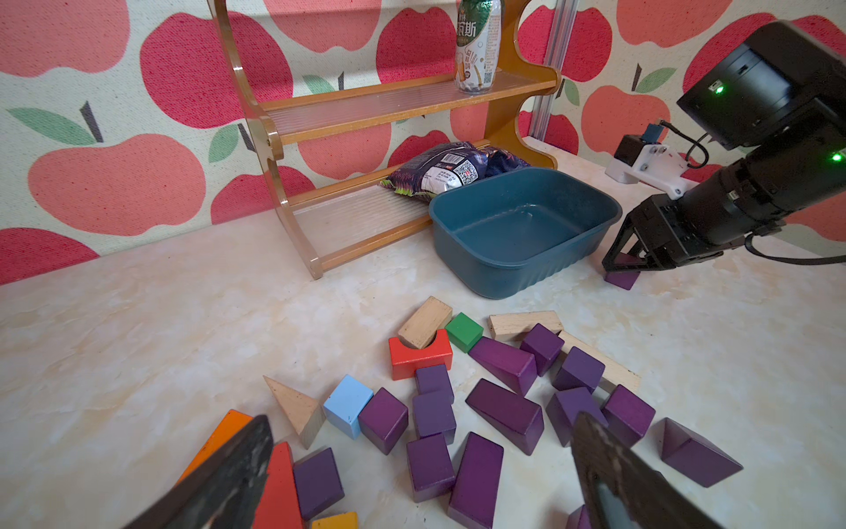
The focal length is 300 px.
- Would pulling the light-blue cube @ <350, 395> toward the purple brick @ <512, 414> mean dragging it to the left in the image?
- No.
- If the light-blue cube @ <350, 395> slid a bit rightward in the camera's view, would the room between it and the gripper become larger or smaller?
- Smaller.
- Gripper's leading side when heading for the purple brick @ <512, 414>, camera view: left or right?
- Right.
